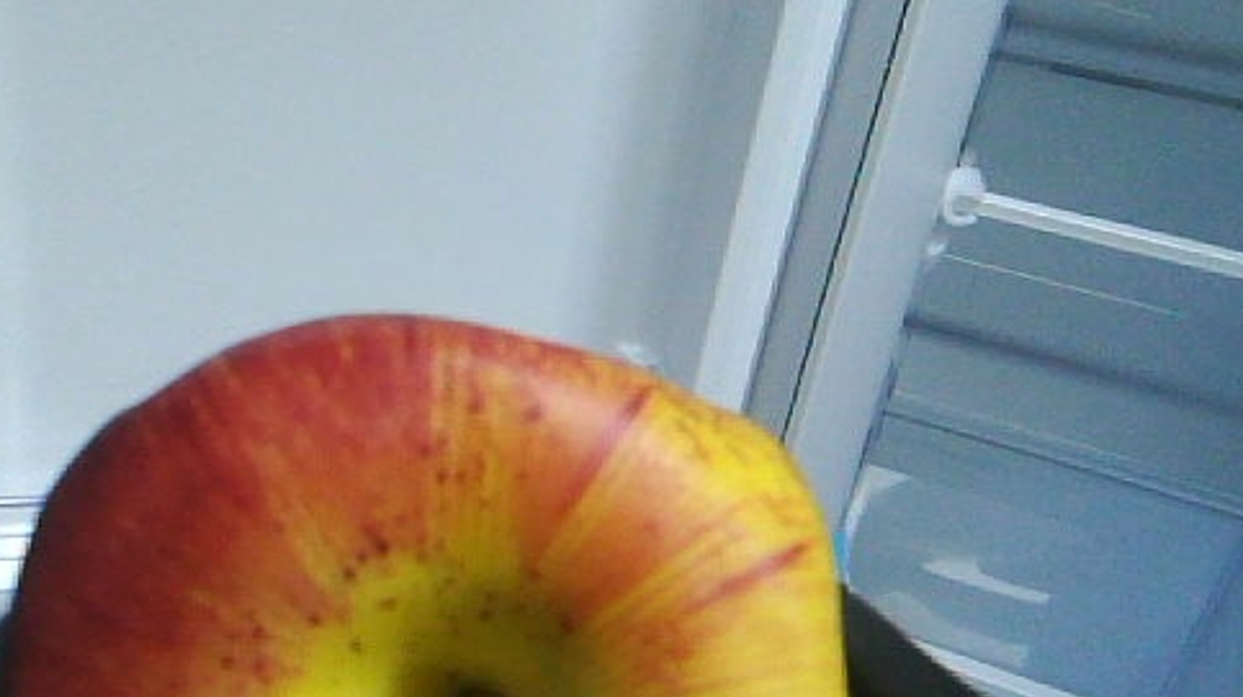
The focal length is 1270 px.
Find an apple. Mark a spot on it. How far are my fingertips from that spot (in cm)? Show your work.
Where the fingertips would meet: pixel (460, 663), depth ≈ 12.0 cm
Apple: pixel (425, 672), depth ≈ 9.0 cm
Forward = object depth - fingertip depth = 9.0 - 12.0 = -3.0 cm
Right of the fingertips ≈ -0.2 cm
Down from the fingertips ≈ -0.7 cm
Straight-line distance = sqrt(forward^2 + right^2 + down^2) = sqrt((-3.0)^2 + (-0.2)^2 + (-0.7)^2) = 3.1 cm
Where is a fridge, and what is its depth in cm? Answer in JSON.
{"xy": [845, 99], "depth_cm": 45.4}
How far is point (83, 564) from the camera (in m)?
0.12
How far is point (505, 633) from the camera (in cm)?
8.9
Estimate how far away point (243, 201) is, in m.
0.45
